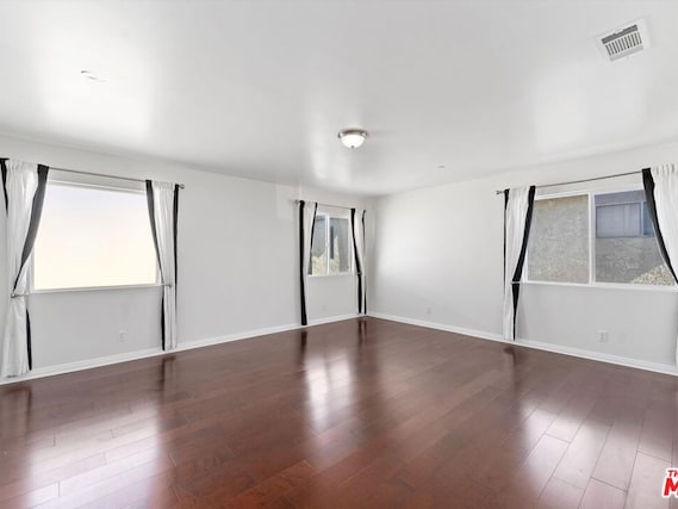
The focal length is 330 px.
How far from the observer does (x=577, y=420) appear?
2.59m

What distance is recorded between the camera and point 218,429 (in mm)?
2459

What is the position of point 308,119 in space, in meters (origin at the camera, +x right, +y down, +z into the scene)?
(-0.28, -1.21, 2.93)

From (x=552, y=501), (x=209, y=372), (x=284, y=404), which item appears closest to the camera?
(x=552, y=501)

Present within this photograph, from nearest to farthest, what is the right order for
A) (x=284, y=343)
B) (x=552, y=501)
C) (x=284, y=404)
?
(x=552, y=501) < (x=284, y=404) < (x=284, y=343)

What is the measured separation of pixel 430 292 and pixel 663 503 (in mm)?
4237

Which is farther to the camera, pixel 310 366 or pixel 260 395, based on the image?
pixel 310 366

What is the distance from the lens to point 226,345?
15.5 ft

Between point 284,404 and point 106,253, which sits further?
point 106,253

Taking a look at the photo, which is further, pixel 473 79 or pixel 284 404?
pixel 284 404

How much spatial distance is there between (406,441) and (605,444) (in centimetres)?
137

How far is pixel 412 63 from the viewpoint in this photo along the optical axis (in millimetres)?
2071

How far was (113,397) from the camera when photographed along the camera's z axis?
118 inches

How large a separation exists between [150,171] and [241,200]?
4.26 feet

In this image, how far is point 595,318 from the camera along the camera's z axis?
4094 mm

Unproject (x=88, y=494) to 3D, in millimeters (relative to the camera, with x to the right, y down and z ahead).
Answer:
(-1371, 1311, 1782)

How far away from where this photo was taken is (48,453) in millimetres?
2154

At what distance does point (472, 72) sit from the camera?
216cm

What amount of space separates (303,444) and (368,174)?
375 centimetres

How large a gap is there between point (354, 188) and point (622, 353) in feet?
14.6

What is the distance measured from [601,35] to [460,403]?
2.76 meters

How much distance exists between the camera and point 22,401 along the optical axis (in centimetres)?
290

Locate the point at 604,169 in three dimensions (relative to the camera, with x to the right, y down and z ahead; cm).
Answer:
(328, -104, 403)
